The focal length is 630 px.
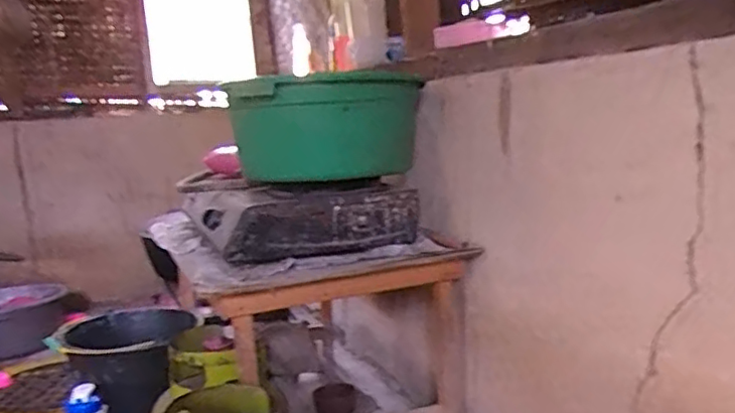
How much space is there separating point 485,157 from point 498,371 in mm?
425

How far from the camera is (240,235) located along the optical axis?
3.666 feet

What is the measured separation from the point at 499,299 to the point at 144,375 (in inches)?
31.01

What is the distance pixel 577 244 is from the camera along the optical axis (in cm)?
102.7

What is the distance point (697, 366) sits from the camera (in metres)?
0.82

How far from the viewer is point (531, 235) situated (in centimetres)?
113.8

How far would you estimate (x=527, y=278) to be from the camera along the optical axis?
114.5 centimetres

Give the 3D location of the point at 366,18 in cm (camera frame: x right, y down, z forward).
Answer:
(-0.2, -58.3, 195.0)

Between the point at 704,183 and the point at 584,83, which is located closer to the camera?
the point at 704,183

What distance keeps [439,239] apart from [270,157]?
390 millimetres

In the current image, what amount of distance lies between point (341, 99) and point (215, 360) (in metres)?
0.54

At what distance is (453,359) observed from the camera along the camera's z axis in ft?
4.36

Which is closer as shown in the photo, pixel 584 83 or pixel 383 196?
pixel 584 83

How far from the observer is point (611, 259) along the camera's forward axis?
952mm

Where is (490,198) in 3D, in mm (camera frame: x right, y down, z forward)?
(250, -15, 1273)

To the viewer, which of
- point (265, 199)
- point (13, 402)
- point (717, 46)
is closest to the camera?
point (717, 46)

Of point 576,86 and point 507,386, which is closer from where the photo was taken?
point 576,86

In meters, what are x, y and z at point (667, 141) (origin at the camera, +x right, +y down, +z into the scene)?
(0.402, -0.087, 0.842)

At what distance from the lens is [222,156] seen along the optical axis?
1.69m

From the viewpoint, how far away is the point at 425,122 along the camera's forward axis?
146.4 centimetres

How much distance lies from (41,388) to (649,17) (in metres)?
1.72

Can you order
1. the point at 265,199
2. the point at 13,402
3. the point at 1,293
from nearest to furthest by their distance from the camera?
the point at 265,199 → the point at 13,402 → the point at 1,293

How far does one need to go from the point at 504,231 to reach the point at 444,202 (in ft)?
0.92
